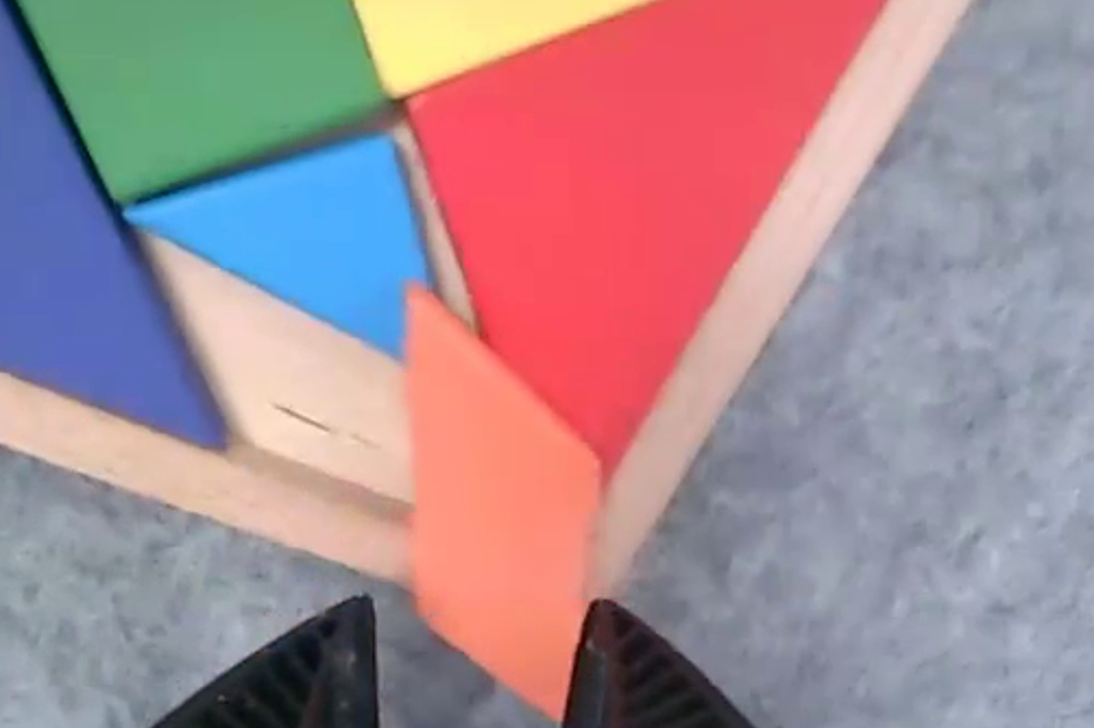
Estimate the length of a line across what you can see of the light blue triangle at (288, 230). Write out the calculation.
Physical span: about 2.0 cm
Opposite edges: (261, 286), (332, 144)
Apparent span = sqrt((332 - 261)^2 + (286 - 144)^2) = 159 px
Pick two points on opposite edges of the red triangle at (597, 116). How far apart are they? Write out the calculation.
Physical span: about 4.0 cm
Opposite edges: (503, 61), (762, 213)
Apparent span = sqrt((762 - 503)^2 + (213 - 61)^2) = 300 px
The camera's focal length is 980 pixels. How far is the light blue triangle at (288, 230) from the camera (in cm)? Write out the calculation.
Distance from the camera = focal length * physical span / apparent span = 980 * 2.0 / 159 = 12.3 cm
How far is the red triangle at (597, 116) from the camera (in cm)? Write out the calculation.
Distance from the camera = focal length * physical span / apparent span = 980 * 4.0 / 300 = 13.1 cm
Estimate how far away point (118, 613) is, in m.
0.153
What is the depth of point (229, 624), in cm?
15.7
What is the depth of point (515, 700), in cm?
16.9
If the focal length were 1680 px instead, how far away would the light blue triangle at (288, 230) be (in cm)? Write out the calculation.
Distance from the camera = focal length * physical span / apparent span = 1680 * 2.0 / 159 = 21.1 cm
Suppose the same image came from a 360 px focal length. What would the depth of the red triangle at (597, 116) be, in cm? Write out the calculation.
Distance from the camera = focal length * physical span / apparent span = 360 * 4.0 / 300 = 4.8 cm
